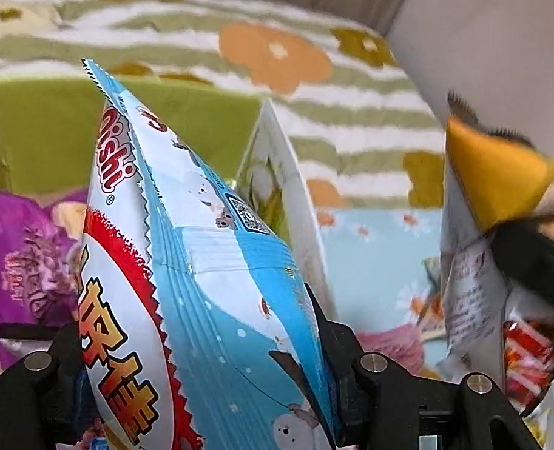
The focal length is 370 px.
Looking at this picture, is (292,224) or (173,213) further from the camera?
(292,224)

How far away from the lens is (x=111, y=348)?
7.2 cm

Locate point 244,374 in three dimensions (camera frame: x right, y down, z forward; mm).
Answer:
(-5, 29, 69)

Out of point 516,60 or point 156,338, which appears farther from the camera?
point 516,60

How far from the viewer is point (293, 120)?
77.5 cm

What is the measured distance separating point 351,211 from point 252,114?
0.201m

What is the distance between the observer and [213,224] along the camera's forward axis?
0.082 meters

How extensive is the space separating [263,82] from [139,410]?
32.84 inches

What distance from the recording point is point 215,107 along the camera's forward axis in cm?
30.9

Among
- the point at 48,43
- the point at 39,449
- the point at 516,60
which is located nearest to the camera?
the point at 39,449

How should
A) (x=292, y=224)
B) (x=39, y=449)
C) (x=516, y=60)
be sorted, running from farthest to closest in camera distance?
(x=516, y=60) → (x=292, y=224) → (x=39, y=449)

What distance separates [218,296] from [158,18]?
0.925 metres

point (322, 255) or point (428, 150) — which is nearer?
point (322, 255)

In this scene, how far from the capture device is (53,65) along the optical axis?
25.14 inches

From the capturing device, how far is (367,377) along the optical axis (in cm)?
7.7

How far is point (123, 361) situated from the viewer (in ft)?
0.231

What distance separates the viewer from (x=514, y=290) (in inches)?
4.44

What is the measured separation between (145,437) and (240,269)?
0.044 meters

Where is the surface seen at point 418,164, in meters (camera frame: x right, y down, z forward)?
(0.341, -0.137, 0.840)

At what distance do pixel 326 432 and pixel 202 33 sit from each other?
0.919 metres

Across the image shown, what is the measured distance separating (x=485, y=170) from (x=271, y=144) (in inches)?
8.68

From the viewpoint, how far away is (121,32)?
0.743 metres

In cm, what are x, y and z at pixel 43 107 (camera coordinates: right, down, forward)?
(-18.9, -9.6, 25.2)
